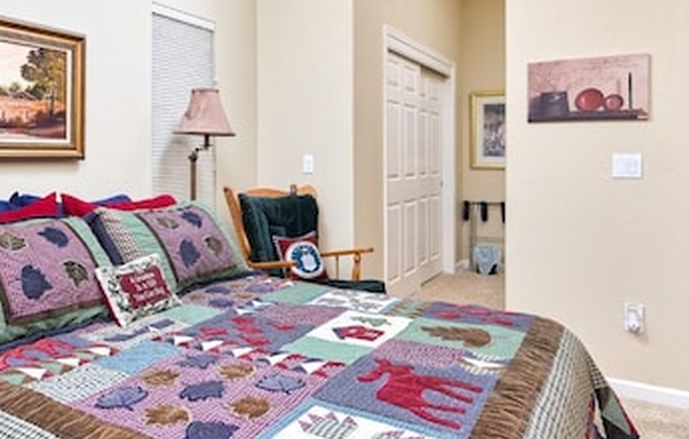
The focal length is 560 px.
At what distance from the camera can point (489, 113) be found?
20.4 feet

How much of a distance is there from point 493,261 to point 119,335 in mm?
4841

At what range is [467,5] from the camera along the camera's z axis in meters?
6.29

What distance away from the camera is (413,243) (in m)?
5.13

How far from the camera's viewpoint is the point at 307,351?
1.67m

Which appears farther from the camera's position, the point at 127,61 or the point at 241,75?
the point at 241,75

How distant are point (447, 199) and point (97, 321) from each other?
4.71 metres

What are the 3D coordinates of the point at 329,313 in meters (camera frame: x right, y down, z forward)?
(-0.07, 0.33, 2.06)

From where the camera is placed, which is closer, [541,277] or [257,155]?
[541,277]

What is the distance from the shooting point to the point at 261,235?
3.30 m

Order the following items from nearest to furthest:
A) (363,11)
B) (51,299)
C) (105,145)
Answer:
(51,299) → (105,145) → (363,11)

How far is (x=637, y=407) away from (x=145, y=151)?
2.78 meters

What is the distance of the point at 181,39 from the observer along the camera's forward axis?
318cm

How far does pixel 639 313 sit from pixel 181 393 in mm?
2553

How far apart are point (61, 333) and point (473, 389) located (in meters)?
1.23

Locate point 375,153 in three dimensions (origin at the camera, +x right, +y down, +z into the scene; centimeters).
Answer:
(20, -49, 416)

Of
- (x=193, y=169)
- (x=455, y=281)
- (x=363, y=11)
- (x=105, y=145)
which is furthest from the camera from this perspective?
(x=455, y=281)

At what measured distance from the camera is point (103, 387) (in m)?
1.36

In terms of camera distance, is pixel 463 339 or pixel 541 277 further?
pixel 541 277

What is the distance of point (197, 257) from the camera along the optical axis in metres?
2.34

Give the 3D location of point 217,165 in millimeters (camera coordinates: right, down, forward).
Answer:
(-842, -355, 3567)

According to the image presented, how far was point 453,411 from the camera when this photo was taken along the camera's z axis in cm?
133

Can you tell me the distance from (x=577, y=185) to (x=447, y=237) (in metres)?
3.00
